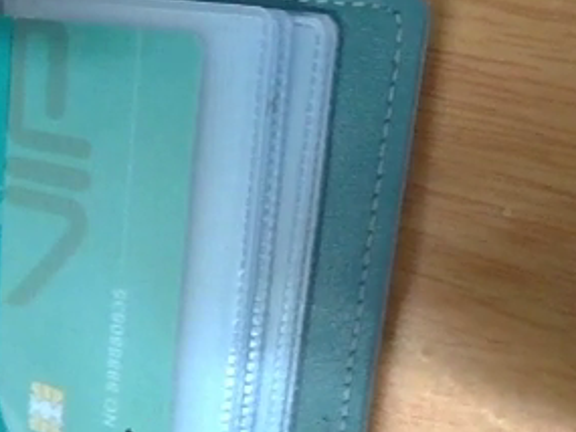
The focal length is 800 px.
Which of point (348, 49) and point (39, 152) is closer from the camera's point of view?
point (348, 49)

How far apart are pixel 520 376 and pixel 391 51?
0.056 metres

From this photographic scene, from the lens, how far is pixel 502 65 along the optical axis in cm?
12.4

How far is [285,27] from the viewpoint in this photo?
127 millimetres

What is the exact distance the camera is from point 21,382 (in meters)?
0.158

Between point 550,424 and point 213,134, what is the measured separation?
7.2cm

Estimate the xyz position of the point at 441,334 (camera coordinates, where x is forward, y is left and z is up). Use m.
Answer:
(0.134, -0.025, -0.019)

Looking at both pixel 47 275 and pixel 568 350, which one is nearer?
pixel 568 350

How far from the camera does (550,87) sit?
0.401ft

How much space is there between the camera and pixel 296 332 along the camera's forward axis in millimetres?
136

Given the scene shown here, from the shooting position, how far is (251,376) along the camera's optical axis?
139mm

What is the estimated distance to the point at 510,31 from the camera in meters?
0.123

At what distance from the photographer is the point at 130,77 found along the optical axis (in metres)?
0.139

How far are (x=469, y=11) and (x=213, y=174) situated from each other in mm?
49

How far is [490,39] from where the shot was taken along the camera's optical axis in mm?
124

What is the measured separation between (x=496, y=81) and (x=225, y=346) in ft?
0.207

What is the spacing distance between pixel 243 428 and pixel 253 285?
0.026m

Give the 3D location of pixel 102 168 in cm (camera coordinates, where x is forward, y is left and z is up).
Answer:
(14.4, 3.4, 0.9)

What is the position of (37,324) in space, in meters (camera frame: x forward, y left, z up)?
(0.154, 0.050, -0.021)

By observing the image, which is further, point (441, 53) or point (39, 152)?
point (39, 152)

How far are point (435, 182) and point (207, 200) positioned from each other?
0.038m
